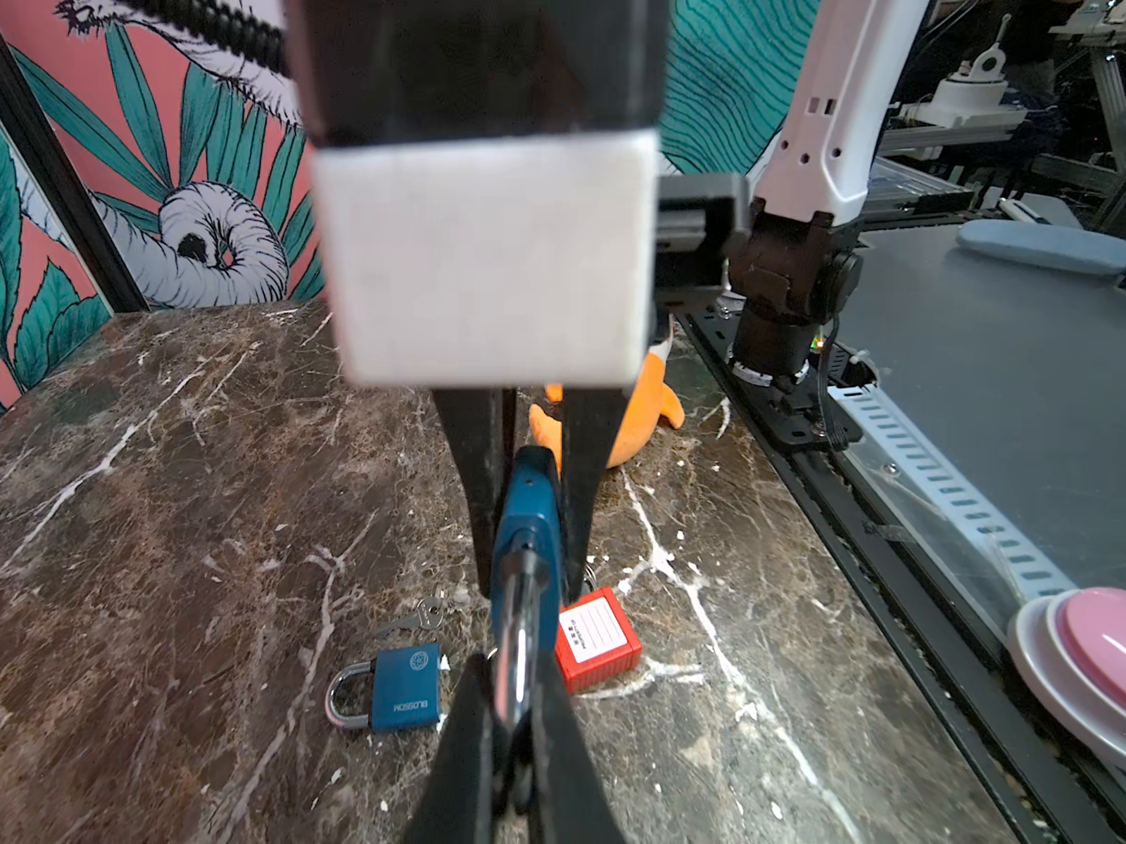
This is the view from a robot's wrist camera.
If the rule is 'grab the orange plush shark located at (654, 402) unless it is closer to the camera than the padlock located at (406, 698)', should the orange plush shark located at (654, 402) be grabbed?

yes

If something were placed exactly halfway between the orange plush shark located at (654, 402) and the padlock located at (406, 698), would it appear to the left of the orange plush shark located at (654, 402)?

yes

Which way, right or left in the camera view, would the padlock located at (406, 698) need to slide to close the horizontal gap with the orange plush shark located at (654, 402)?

right

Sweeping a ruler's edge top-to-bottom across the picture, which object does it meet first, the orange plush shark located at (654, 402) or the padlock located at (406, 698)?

the orange plush shark

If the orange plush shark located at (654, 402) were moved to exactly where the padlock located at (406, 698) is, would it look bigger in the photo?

yes

